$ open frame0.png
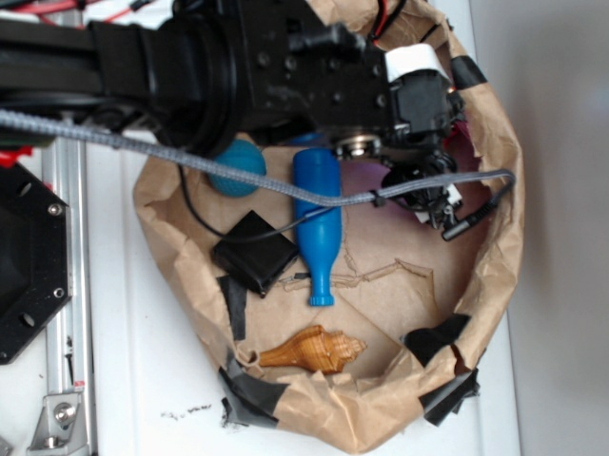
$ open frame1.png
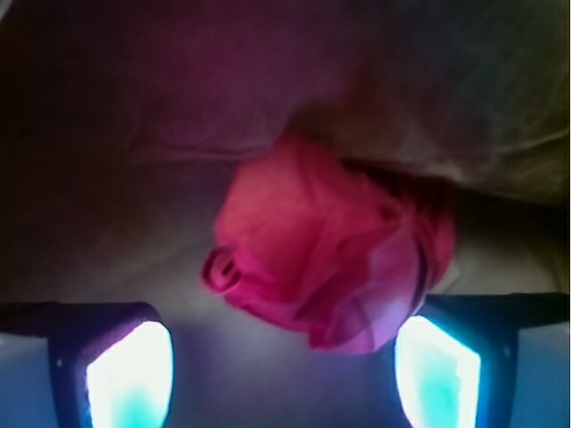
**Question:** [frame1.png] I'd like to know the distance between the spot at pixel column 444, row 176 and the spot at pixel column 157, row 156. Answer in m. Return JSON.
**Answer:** {"estimate_m": 0.082}

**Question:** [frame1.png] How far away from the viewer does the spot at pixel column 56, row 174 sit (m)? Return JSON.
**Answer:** {"estimate_m": 0.080}

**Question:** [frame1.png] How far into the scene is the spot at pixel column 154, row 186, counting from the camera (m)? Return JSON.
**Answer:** {"estimate_m": 0.085}

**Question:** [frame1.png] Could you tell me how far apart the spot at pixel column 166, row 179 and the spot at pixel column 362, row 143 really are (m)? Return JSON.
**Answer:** {"estimate_m": 0.057}

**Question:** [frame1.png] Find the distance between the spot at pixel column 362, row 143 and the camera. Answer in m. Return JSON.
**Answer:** {"estimate_m": 0.081}

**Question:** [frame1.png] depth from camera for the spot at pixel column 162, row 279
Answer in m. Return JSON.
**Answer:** {"estimate_m": 0.087}

